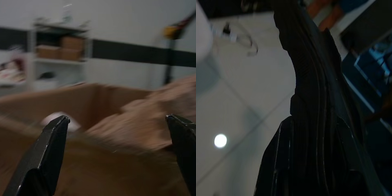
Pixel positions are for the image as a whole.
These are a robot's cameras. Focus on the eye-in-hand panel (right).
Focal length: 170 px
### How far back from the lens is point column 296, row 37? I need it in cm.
It's 12.8 cm away.

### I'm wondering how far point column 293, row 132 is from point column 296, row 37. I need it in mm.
My estimate is 79 mm.

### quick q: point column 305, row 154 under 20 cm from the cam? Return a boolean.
true

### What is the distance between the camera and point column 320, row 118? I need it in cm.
8.1 cm or so.

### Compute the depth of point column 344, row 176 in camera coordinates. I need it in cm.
The camera is 6.5 cm from point column 344, row 176.

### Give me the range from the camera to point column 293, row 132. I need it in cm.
That's 8.2 cm.

